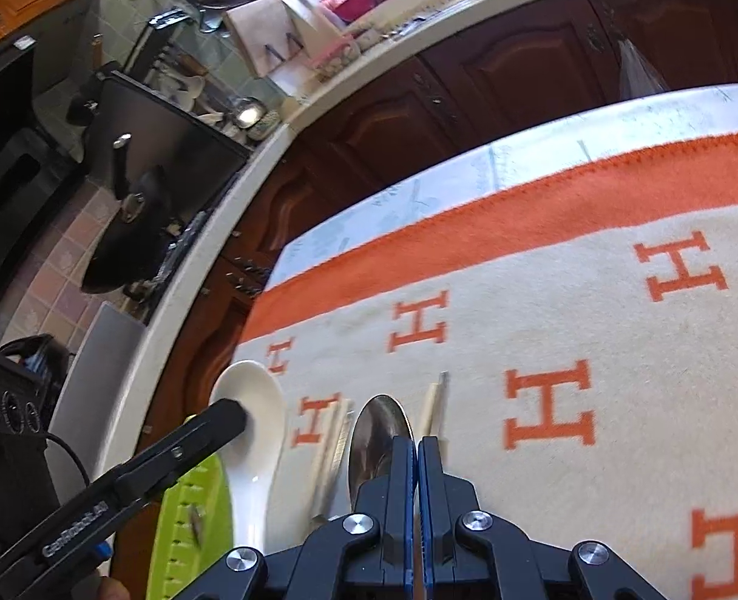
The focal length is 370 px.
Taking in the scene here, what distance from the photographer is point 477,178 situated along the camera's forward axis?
1.073 feet

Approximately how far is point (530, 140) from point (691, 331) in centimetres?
24.9

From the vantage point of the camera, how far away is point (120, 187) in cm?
56.2

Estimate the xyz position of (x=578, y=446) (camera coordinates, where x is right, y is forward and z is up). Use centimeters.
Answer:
(9.3, 13.8, -6.3)

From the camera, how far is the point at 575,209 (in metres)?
0.222

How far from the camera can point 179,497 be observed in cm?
29.8

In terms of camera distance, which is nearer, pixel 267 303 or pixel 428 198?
pixel 428 198

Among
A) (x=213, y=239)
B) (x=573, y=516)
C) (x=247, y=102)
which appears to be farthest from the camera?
(x=247, y=102)

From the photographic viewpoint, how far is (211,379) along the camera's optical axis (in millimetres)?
555

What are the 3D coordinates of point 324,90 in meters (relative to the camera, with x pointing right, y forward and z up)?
(-0.119, 0.811, 0.516)

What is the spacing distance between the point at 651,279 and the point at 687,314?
0.030 m

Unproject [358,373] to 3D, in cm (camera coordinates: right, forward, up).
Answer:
(-0.8, 26.9, -5.3)

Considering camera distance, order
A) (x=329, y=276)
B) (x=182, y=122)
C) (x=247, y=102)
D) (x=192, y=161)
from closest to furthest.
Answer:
(x=329, y=276) < (x=182, y=122) < (x=192, y=161) < (x=247, y=102)

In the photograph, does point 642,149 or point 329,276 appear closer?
point 642,149

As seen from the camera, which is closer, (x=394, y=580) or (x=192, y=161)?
(x=394, y=580)

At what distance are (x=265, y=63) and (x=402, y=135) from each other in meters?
0.464

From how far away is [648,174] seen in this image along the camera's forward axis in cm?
19.4

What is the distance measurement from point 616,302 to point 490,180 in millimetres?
183

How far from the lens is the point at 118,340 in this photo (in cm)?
48.1

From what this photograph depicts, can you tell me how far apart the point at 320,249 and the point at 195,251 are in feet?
0.845

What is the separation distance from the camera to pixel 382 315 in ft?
0.951

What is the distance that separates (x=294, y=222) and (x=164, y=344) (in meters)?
0.403

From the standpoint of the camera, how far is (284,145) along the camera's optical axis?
0.803 metres
